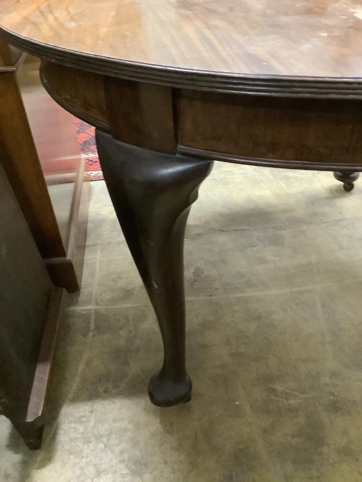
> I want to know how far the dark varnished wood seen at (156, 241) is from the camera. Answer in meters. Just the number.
1.098
